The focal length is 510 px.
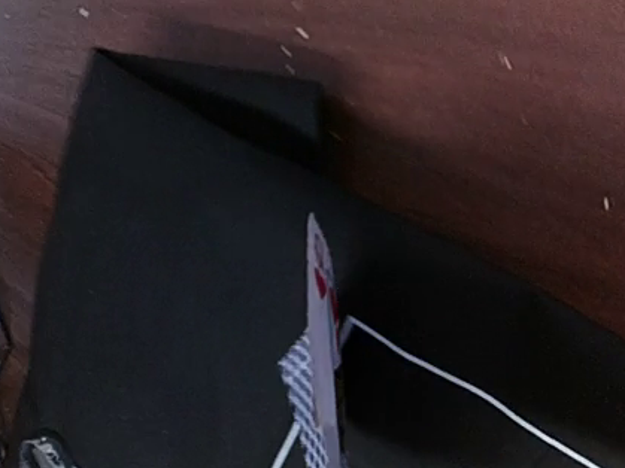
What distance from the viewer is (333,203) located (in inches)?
5.13

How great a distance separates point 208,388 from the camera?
0.512ft

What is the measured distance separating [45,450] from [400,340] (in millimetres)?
192

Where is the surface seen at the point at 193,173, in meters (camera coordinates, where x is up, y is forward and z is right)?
(0.018, 0.151, -0.036)

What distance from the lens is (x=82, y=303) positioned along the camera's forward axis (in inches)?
7.53

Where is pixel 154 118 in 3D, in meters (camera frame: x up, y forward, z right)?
(0.038, 0.159, -0.052)

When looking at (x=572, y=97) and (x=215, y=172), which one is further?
(x=215, y=172)

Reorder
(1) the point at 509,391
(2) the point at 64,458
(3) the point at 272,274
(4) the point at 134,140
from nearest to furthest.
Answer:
(1) the point at 509,391
(3) the point at 272,274
(4) the point at 134,140
(2) the point at 64,458

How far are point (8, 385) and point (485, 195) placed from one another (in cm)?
27.4

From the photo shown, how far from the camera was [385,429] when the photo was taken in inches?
4.94

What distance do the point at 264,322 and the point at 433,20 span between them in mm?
102

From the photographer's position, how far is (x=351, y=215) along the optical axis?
0.128 m

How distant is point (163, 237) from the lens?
162 millimetres

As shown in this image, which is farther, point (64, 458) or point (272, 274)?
point (64, 458)

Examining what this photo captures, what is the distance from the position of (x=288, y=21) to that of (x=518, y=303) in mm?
120

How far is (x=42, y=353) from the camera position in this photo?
21.4 cm

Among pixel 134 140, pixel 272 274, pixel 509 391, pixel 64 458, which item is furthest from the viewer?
pixel 64 458

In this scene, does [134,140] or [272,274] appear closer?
[272,274]

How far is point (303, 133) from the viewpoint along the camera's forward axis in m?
0.142

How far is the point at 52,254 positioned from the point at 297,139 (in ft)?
0.421

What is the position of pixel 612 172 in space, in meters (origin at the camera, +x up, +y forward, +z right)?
(0.017, 0.114, 0.077)

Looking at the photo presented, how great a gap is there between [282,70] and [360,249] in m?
0.073

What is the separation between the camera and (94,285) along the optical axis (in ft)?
0.609
